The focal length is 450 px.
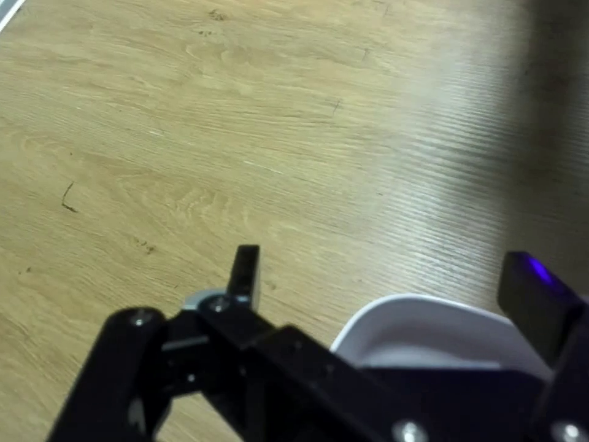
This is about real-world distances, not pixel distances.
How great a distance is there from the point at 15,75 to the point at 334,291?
0.500m

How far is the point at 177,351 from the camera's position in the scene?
0.111m

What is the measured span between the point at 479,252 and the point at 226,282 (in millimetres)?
199

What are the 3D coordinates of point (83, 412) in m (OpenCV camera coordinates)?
(-0.038, 0.034, 0.080)

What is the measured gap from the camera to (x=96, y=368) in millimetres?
90

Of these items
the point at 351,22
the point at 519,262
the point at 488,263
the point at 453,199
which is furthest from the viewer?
the point at 351,22

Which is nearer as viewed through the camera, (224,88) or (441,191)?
(441,191)

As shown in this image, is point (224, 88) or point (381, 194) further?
point (224, 88)

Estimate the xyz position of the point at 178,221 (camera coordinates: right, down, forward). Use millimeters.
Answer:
(-106, 1, 409)

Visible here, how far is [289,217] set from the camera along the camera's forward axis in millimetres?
382

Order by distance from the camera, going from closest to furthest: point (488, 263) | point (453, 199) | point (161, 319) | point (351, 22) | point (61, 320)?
point (161, 319) → point (488, 263) → point (453, 199) → point (61, 320) → point (351, 22)

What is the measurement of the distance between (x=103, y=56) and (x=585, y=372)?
1.888 ft

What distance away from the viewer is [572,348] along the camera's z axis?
94 millimetres

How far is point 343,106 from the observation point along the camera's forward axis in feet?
1.357

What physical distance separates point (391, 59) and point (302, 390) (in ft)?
1.298

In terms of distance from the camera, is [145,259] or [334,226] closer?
[334,226]

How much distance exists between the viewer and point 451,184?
357 millimetres

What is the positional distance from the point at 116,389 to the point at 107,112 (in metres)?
0.468

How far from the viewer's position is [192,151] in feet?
1.443

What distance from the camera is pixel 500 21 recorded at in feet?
1.330

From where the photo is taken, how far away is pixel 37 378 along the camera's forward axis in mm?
385

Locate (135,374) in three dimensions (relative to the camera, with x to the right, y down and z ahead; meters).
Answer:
(-0.032, 0.031, 0.089)

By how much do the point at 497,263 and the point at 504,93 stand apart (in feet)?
0.487
